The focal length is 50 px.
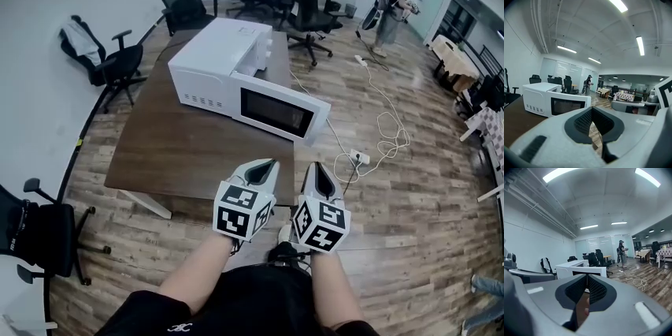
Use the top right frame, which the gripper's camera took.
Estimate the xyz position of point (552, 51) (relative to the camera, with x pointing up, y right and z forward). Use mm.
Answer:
(2588, -2817, 3040)

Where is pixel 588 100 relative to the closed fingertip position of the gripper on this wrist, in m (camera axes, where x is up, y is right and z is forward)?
(-0.084, -0.013, 0.278)

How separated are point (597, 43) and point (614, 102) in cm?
387.9

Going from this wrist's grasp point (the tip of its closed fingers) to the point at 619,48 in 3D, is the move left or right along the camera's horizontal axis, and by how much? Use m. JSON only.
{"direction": "right", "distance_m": 2.179}

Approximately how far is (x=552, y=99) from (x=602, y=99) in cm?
345.5

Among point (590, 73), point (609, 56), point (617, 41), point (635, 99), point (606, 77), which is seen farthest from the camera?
point (606, 77)

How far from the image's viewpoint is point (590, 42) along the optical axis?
2786 millimetres

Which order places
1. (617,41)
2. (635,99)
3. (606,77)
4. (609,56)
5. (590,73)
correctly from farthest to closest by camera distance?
(606,77), (590,73), (609,56), (635,99), (617,41)

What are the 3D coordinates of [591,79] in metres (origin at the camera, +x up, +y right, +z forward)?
(0.464, 0.392, 5.133)

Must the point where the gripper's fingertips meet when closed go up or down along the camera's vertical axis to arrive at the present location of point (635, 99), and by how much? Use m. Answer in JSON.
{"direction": "down", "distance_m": 1.113}

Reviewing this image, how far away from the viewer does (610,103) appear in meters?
2.906

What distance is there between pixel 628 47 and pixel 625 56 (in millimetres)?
801

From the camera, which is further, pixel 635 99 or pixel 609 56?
pixel 609 56

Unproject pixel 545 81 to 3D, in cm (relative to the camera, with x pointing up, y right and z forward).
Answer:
(15.0, -317.1, 308.9)

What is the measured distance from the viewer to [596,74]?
538.4 centimetres

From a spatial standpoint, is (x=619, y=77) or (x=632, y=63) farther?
(x=619, y=77)

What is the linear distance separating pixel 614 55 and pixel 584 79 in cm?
347.2

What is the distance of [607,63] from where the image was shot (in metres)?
4.546

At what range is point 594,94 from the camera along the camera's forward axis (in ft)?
14.450

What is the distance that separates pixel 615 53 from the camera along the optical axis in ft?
10.755

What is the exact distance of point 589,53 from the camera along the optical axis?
13.040 ft

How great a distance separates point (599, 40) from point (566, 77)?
299.2 cm

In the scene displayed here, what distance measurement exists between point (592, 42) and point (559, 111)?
3.925m

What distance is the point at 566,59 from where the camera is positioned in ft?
12.232

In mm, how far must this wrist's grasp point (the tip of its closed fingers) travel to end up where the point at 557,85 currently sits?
682

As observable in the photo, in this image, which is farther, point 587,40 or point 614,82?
point 614,82

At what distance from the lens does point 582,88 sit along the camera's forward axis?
4.640m
